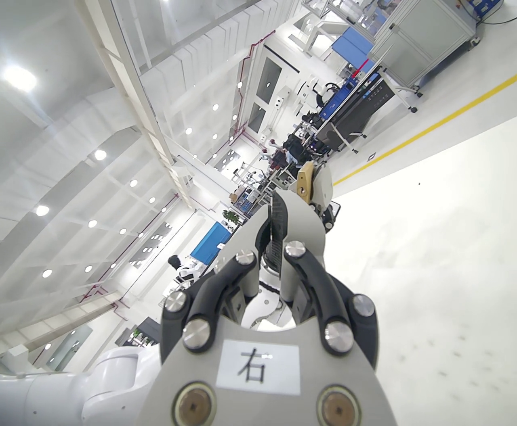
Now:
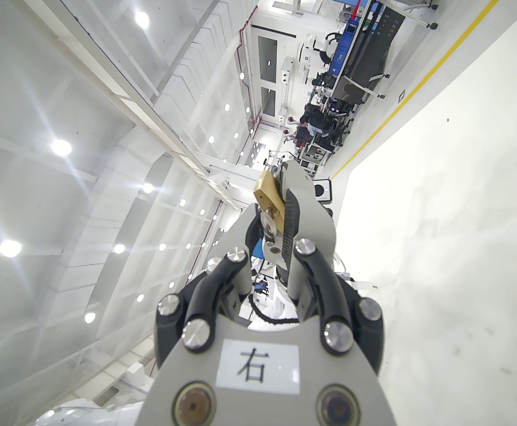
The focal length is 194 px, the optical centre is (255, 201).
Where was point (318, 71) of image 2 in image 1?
[309, 109]
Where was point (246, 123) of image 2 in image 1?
[229, 129]
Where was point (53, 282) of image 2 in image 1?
out of view
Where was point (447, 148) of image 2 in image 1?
[413, 202]
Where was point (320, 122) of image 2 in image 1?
[298, 154]
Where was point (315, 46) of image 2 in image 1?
[315, 88]
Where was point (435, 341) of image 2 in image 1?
[383, 350]
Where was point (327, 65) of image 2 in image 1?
[319, 108]
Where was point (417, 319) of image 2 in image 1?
hidden
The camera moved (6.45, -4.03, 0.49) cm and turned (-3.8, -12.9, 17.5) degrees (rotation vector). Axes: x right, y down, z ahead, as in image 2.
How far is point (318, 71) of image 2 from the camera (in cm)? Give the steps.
Same point in image 1: (309, 109)
Lens distortion: small
With the camera's turn undone = (309, 109) rotated by (3.8, 12.9, -17.5) degrees = (325, 64)
Disparity in x = 325 − 318 = 7 px, too small to triangulate
Depth ≈ 369.4 cm
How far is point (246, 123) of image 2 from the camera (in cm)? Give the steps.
Same point in image 1: (229, 129)
Lens distortion: small
With the camera's turn undone = (229, 129) rotated by (3.8, 12.9, -17.5) degrees = (249, 120)
Disparity in x = 249 − 246 = 3 px, too small to triangulate
Depth ≈ 692.3 cm
